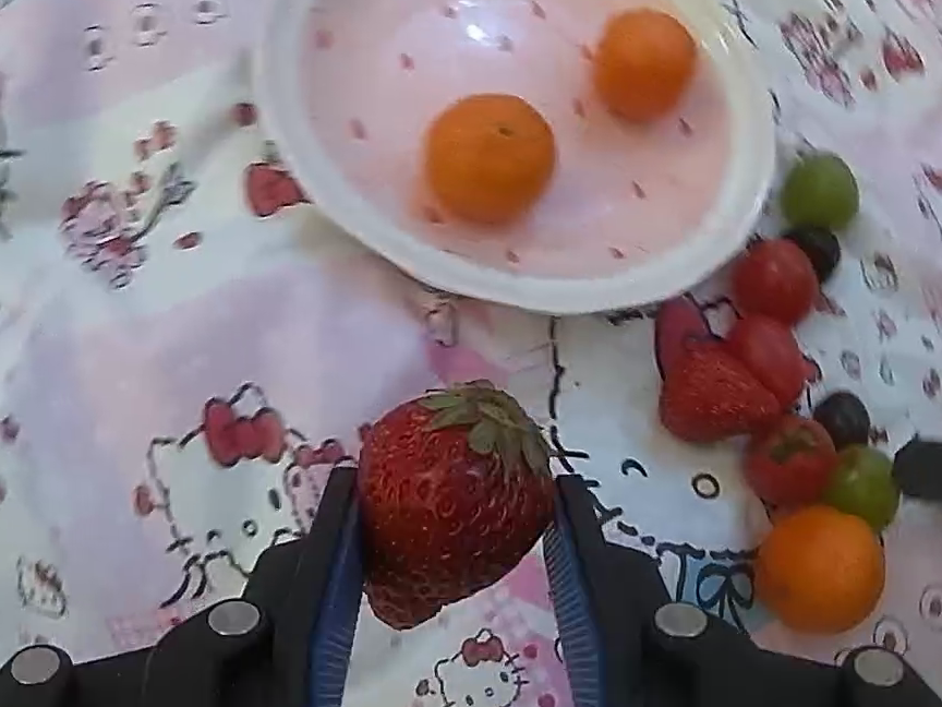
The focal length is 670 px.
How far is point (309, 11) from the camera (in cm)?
22.9
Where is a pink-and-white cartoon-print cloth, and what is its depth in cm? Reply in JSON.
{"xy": [11, 274], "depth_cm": 18.9}
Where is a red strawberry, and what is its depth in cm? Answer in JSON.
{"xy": [449, 512], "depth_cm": 10.1}
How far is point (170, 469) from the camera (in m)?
0.175
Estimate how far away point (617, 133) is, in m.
0.254
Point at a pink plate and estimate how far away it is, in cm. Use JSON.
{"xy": [287, 58], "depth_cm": 21.7}
